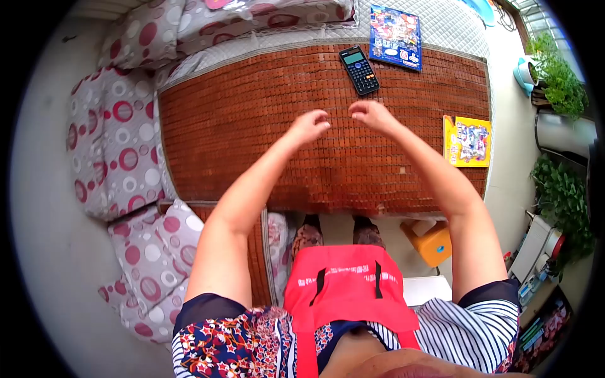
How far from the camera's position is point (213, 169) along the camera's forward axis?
29.62 inches

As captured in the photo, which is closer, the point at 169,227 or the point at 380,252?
the point at 380,252

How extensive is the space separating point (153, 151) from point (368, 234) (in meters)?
1.201

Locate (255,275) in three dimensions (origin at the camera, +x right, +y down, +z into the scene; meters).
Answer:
(-0.273, 0.458, 0.922)

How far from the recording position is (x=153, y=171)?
79.0 centimetres

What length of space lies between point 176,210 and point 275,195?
53.0 centimetres

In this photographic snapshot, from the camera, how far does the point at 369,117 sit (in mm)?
389

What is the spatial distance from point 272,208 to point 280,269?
0.339m

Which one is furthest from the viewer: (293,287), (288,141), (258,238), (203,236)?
(258,238)

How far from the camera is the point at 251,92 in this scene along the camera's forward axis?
61.5 centimetres

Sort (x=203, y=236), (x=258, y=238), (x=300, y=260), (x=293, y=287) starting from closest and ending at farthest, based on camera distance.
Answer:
(x=203, y=236) → (x=293, y=287) → (x=300, y=260) → (x=258, y=238)

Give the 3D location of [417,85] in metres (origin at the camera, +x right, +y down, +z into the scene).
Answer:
(0.377, -0.353, 0.519)

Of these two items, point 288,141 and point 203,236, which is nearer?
point 203,236

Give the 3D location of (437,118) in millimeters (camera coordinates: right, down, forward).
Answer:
(471, -252, 550)

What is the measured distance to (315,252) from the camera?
73.4 centimetres

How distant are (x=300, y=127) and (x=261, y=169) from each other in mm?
139

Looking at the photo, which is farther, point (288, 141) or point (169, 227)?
point (169, 227)

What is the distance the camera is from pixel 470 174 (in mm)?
583

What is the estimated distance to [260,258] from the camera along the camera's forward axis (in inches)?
34.74

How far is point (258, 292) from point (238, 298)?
895 millimetres

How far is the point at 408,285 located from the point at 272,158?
1563mm

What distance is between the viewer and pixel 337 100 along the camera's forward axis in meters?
0.581

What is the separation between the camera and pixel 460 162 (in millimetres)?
568
